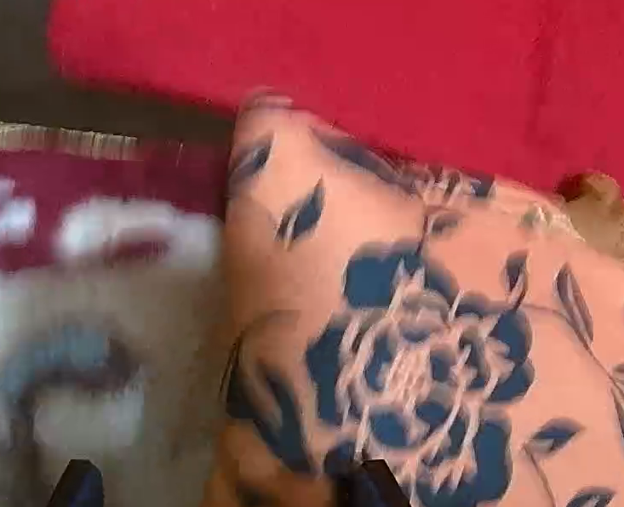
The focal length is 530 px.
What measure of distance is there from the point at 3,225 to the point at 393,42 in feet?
0.66

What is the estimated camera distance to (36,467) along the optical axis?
106mm

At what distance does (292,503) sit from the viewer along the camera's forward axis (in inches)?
4.07

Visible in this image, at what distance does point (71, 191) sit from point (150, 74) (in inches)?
2.64

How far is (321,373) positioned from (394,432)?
0.02 m

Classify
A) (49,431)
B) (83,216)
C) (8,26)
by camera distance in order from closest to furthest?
1. (49,431)
2. (83,216)
3. (8,26)

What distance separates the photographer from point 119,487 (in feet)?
0.36

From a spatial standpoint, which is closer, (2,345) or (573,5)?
(2,345)

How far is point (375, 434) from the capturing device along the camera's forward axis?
0.379 ft

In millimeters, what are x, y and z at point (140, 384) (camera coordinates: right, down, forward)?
(-45, 34, 128)

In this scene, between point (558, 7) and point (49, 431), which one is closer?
point (49, 431)

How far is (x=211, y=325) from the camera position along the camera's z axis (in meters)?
0.15

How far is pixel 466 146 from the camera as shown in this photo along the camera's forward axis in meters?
0.28

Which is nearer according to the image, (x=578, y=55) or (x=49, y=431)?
(x=49, y=431)

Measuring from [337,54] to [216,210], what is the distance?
0.12 m

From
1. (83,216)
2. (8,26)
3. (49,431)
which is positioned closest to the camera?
(49,431)

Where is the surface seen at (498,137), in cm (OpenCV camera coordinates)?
(10.6, -6.7, 27.7)

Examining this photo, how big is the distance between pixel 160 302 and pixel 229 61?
13.8 centimetres

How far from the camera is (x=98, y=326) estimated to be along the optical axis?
0.14 meters

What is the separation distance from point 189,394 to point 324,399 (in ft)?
0.13

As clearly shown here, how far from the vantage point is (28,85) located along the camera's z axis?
236 mm

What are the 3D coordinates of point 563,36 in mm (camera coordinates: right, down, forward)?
(149, -129, 260)

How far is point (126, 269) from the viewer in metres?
0.15
